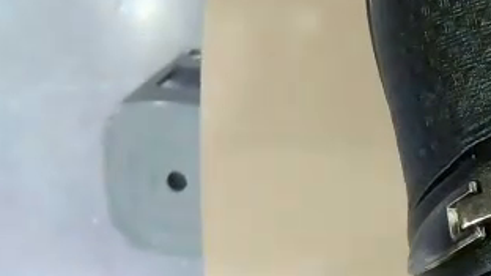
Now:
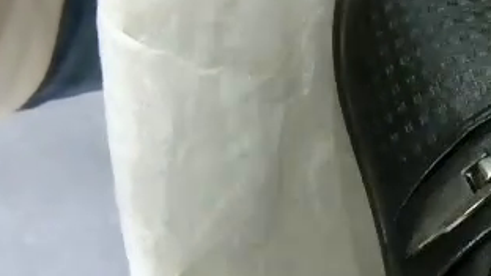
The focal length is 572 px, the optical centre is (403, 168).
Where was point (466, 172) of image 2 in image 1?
moved
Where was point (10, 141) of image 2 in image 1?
[17, 6]
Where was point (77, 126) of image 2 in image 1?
out of view
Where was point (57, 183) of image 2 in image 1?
[54, 49]
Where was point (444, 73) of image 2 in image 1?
moved
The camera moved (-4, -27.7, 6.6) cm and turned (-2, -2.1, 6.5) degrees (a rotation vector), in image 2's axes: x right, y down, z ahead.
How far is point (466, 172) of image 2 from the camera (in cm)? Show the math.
Match in image 1: it moved, so can't triangulate
Depth by eye: about 11.2 cm
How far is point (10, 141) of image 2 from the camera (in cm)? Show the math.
Match in image 1: (17, 6)
Lens distortion: too large to triangulate
Depth by eye: about 113.5 cm
